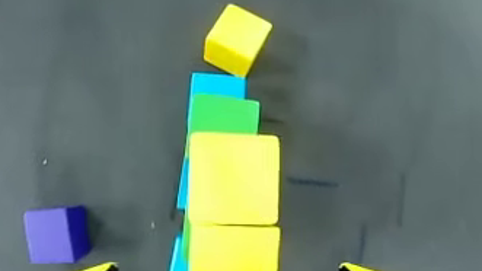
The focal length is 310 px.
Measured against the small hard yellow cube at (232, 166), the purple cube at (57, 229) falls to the left in the image.
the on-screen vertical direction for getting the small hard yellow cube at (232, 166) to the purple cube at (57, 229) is down
